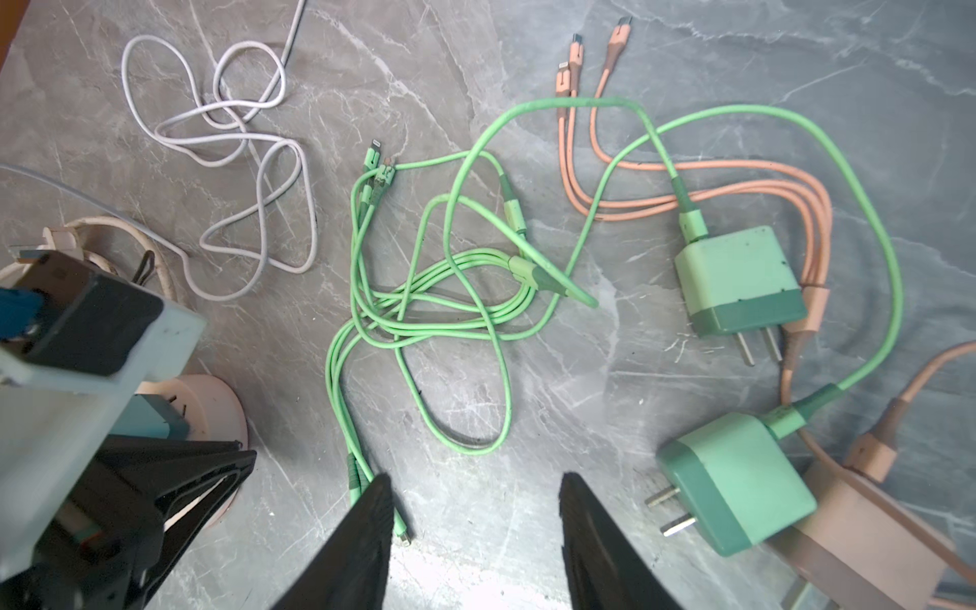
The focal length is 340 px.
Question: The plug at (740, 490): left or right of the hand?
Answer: right

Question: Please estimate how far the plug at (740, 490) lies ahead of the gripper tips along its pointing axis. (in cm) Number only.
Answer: 3.4

